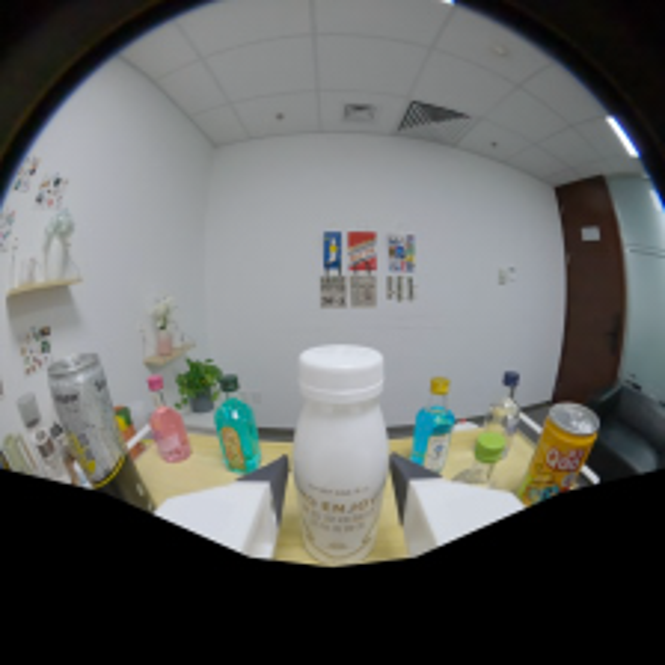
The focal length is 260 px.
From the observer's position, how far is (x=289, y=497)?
0.20m

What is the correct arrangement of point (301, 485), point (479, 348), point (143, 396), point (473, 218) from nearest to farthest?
1. point (301, 485)
2. point (143, 396)
3. point (473, 218)
4. point (479, 348)

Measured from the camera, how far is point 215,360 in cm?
198.8

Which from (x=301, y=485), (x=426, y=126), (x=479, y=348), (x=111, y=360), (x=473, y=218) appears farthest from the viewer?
(x=479, y=348)

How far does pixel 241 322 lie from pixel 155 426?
1.80m

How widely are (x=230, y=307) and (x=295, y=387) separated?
821mm

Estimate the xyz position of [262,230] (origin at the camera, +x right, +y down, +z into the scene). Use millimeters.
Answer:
(-529, -790, 1805)

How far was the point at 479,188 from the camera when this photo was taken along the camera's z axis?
1.74 metres

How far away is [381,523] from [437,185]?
2.25 m

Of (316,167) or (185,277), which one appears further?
(316,167)

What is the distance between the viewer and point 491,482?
0.12 metres

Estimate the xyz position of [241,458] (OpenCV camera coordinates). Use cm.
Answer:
(-8.8, 12.1, 22.1)

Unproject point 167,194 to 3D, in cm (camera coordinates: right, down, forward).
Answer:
(-102.3, -87.0, 118.3)

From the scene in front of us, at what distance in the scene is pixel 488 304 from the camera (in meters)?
1.94

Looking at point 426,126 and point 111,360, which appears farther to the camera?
point 426,126

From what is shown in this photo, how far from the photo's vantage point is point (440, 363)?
2.02m

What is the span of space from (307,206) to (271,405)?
1.61 metres

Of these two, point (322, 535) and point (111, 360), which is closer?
point (322, 535)

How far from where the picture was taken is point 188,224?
151.8 centimetres

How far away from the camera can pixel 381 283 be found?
189.5 cm

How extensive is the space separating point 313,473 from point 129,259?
1.38 m

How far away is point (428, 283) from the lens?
190.0 cm

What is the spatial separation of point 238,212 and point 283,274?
24.94 inches
